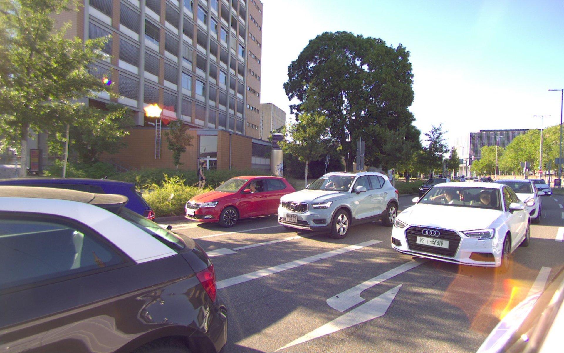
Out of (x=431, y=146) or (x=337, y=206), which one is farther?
(x=431, y=146)

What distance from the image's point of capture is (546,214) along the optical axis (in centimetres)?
1154

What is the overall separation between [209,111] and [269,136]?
23.6m

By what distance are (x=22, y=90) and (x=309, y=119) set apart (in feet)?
37.2

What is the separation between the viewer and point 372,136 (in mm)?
36587

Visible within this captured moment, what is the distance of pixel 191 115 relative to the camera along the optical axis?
140 ft

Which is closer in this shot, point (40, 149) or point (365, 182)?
point (365, 182)

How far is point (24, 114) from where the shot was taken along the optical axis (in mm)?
7274

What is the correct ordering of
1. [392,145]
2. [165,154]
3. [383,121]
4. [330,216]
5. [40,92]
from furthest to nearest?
[383,121] > [165,154] > [392,145] > [40,92] > [330,216]

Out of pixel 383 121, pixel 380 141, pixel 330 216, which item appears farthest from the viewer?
pixel 380 141

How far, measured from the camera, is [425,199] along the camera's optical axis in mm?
6175

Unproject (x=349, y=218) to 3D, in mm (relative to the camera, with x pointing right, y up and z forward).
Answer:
(1772, -1075, 7254)

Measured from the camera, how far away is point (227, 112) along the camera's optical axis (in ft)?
172

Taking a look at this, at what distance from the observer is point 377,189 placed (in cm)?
840

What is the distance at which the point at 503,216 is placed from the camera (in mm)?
4746

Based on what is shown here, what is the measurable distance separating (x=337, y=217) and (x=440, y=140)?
1195 inches

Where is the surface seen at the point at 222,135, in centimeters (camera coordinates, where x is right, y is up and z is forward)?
(-523, 339, 2743)

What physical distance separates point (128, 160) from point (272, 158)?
1619 centimetres

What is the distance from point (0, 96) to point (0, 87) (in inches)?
8.2

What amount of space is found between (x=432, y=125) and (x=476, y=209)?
3245 centimetres

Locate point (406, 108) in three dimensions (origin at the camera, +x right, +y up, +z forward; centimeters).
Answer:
(1434, 695, 3247)

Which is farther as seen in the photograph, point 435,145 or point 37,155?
point 435,145

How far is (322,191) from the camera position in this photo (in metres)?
7.32
